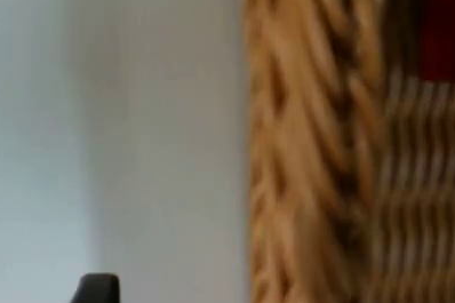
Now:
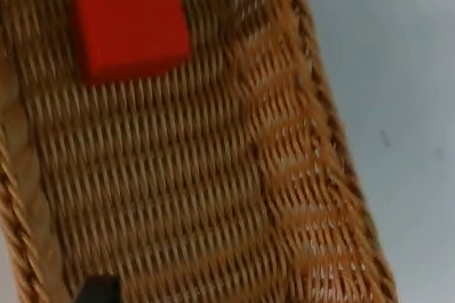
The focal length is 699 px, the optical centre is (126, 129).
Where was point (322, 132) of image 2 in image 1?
out of view
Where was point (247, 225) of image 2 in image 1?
out of view
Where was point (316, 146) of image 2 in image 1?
out of view
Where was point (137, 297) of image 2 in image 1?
out of view
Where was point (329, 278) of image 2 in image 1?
out of view
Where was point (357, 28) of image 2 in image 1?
out of view
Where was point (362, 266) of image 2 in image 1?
out of view
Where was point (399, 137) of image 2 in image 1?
out of view
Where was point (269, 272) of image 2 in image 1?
out of view
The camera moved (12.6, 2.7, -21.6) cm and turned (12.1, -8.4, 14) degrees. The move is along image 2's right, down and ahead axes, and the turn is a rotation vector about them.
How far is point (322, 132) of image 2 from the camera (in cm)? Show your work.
Match in image 1: out of view, so can't triangulate
Depth by eye ≈ 37.4 cm
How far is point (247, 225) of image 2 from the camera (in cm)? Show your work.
Match in image 1: out of view, so can't triangulate
Depth by eye ≈ 40.6 cm
